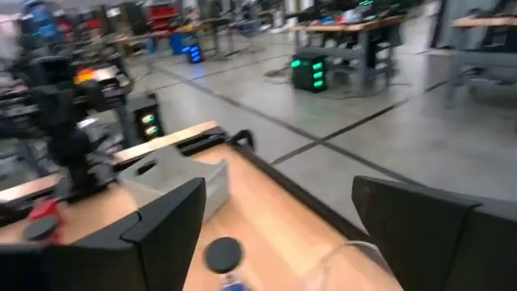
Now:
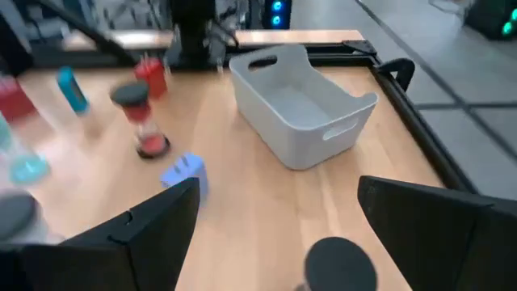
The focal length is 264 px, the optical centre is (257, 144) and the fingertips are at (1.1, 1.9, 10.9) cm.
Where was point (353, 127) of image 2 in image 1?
[221, 183]
